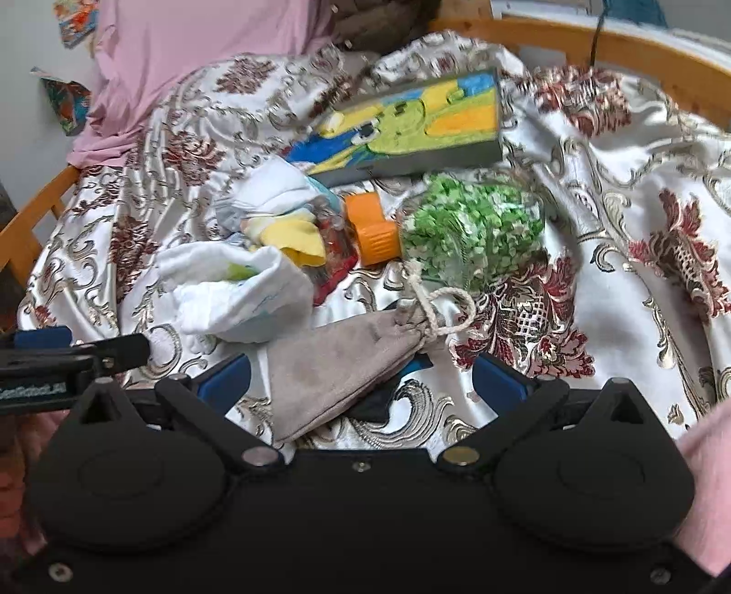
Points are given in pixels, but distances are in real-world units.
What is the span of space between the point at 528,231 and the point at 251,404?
281 mm

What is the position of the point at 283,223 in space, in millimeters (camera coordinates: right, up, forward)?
(-90, 73, 350)

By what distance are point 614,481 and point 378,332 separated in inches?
9.10

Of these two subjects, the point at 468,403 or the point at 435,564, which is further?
the point at 468,403

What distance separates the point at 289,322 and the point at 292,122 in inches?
23.69

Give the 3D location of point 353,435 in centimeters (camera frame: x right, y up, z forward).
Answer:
(-1.0, -10.1, 22.5)

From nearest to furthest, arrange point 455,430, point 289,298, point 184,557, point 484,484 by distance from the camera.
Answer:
1. point 184,557
2. point 484,484
3. point 455,430
4. point 289,298

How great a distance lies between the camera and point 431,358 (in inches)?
9.88

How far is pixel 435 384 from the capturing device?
9.28 inches

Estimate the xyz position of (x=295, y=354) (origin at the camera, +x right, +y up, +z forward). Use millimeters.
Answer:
(-62, -53, 282)

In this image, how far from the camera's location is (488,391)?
0.11 meters

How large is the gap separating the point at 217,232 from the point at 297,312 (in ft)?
0.99

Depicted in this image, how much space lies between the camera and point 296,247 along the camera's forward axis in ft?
1.08

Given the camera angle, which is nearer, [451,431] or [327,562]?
[327,562]

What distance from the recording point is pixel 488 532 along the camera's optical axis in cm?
4.1

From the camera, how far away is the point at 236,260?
27.7cm

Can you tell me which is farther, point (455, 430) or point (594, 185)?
point (594, 185)

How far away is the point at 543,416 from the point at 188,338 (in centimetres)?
36.5

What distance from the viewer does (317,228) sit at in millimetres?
384

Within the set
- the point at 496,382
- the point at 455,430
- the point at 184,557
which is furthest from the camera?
the point at 455,430

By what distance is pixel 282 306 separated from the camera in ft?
0.98

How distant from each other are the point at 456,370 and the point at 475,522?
0.21 m

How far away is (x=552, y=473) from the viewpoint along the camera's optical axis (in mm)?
50
